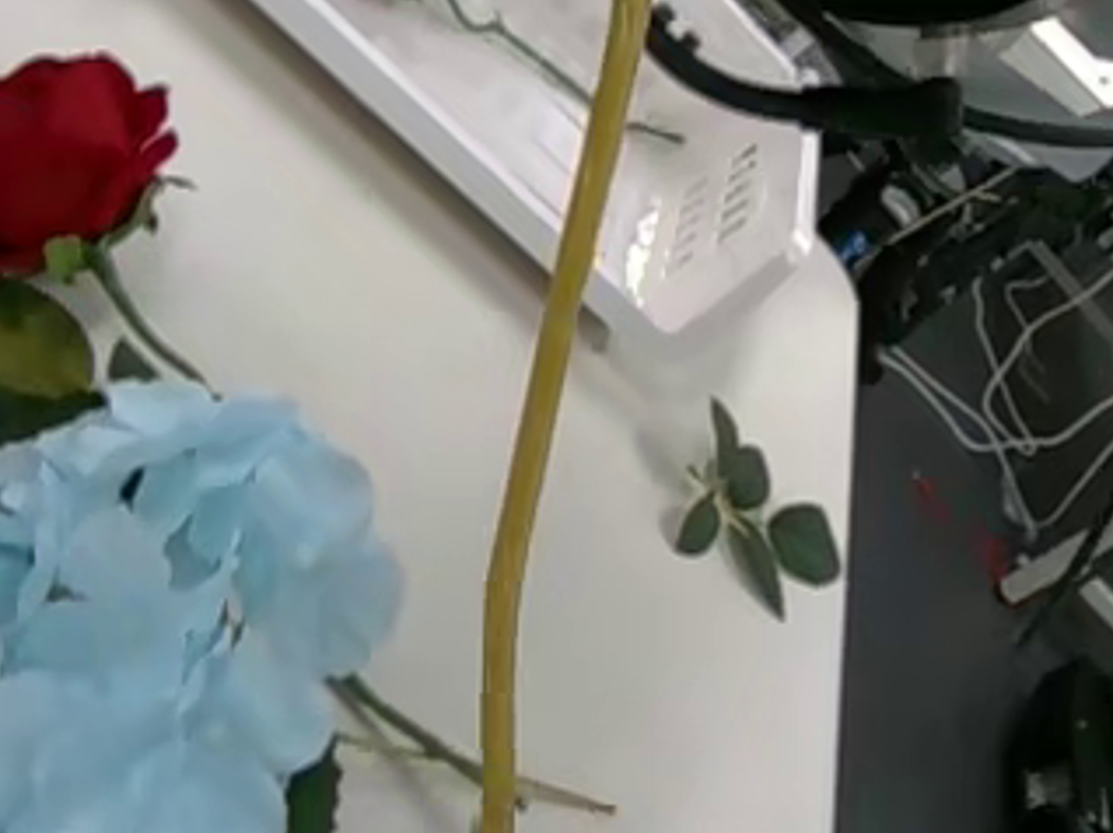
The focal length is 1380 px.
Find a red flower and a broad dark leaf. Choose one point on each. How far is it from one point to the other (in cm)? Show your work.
Red flower: at (29, 155), depth ≈ 43.3 cm
Broad dark leaf: at (799, 537), depth ≈ 77.4 cm
Gap in the image plane ≈ 31.1 cm
Depth gap = 77.4 − 43.3 = 34.1 cm
Total distance = √(gap in the image plane² + depth gap²) = √(31.1² + 34.1²) = 46.2 cm
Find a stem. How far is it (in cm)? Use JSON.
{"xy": [99, 267], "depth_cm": 46.2}
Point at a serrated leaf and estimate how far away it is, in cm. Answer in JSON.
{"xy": [12, 337], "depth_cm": 44.8}
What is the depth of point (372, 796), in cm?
45.9
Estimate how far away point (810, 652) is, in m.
0.730
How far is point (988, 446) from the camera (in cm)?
332.9
